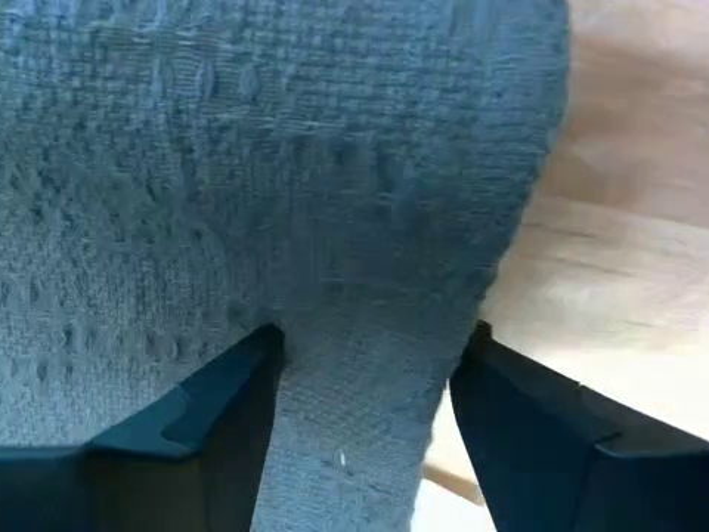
Q1. Which way, and how far, should the hand shift sideways to be centered on the cloth at (x=158, y=175)? Round it.
A1. left: 0.04 meters

